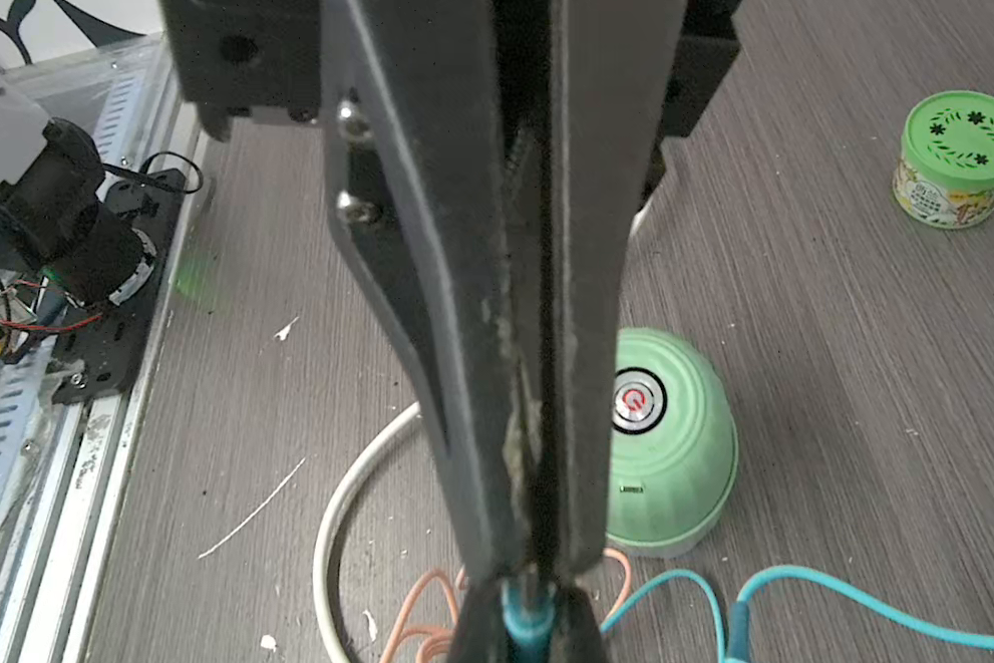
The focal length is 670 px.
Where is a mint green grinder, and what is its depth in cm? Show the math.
Pixel: (677, 450)
Endpoints: (669, 557), (679, 337)
Apparent span = √((679 − 669)² + (557 − 337)²) = 220 px
Physical span ≈ 9.5 cm
Depth = focal length × physical span / apparent span = 670 × 9.5 / 220 = 28.9 cm
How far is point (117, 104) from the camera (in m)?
0.674
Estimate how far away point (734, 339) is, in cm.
42.3
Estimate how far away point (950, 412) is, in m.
0.376
